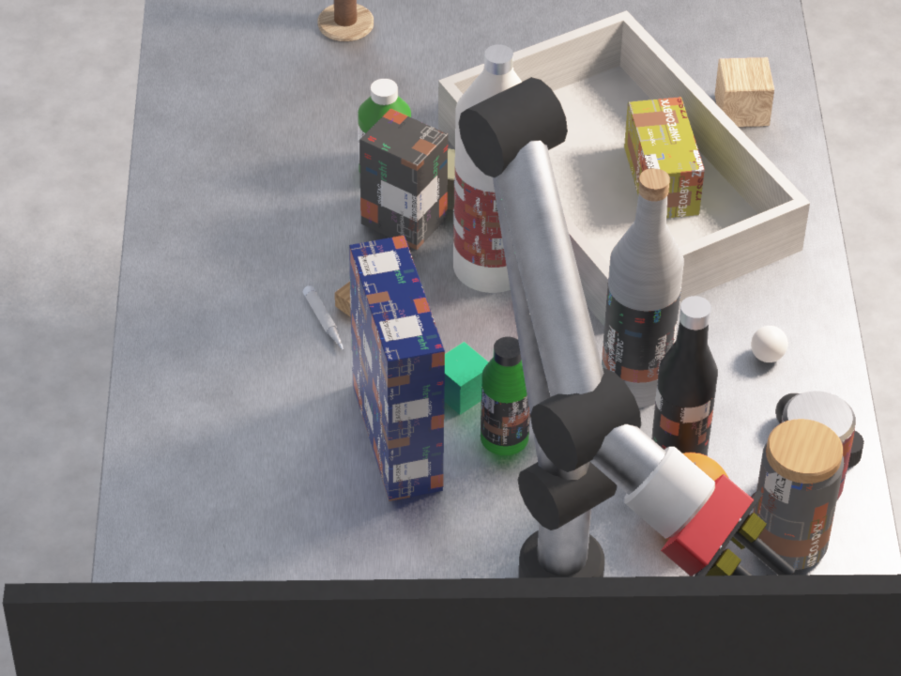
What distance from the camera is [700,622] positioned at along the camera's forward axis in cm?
209.1

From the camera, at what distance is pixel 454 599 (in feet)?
6.762

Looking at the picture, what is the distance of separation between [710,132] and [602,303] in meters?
0.295

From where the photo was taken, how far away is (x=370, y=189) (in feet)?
9.409

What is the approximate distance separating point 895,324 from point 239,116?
52.69 inches

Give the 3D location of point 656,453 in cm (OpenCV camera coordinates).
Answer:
(17.7, 9.9, 219.2)

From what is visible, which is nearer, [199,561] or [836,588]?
[836,588]

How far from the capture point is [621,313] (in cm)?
263.8

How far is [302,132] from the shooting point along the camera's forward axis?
3.023 metres

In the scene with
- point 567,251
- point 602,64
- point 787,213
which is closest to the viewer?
point 567,251

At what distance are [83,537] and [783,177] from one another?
1.282 metres

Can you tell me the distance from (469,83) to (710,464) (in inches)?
24.98

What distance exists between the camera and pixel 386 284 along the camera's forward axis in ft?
8.381

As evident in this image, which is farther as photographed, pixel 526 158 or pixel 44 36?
pixel 44 36

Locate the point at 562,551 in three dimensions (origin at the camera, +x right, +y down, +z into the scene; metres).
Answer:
(0.110, 0.209, 2.505)

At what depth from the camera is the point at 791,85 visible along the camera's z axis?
3.090m

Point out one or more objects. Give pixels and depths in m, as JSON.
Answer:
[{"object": "bottle", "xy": [687, 384], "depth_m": 2.559}]

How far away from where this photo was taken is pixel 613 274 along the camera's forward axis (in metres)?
2.617
